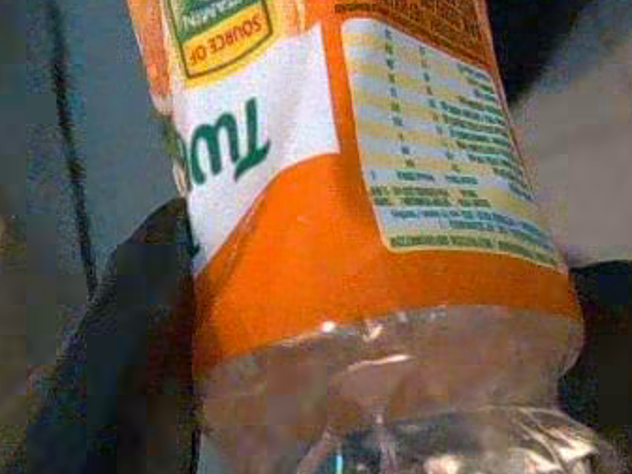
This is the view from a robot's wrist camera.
Prompt: If you measured straight from the spot at (296, 249) to the spot at (420, 149) with a ruler, what would you get?
(A) 17 millimeters (B) 32 millimeters (C) 121 millimeters (D) 62 millimeters
Response: (A)

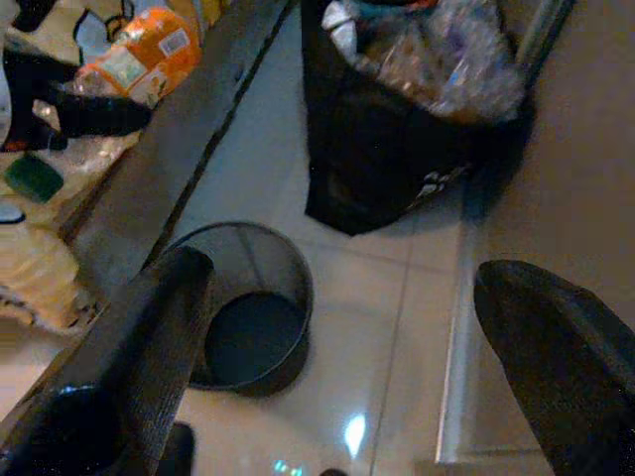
Prompt: If you measured straight from the spot at (465, 80) to the spot at (421, 427) with a ruler, what would you get?
(A) 592 millimeters (B) 2148 millimeters (C) 1128 millimeters
Response: (A)

